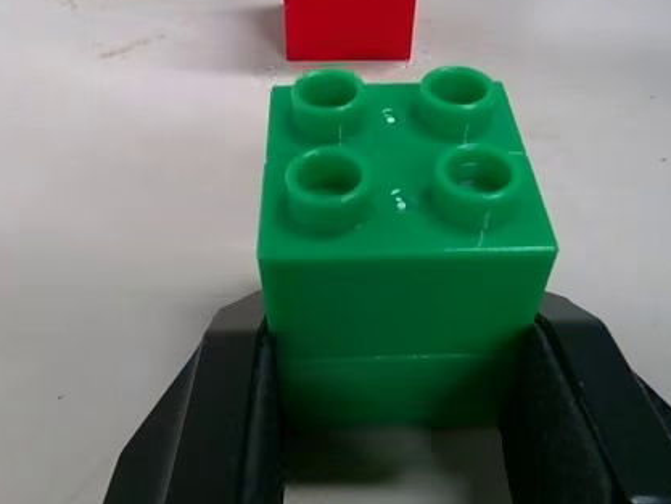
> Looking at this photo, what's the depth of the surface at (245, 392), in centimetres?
7.0 centimetres
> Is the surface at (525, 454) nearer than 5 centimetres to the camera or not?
no
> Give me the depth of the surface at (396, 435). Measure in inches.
3.5 inches
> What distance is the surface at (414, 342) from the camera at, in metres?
0.081 metres
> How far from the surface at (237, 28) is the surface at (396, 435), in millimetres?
129 millimetres
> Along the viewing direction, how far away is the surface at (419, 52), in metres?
0.170 metres
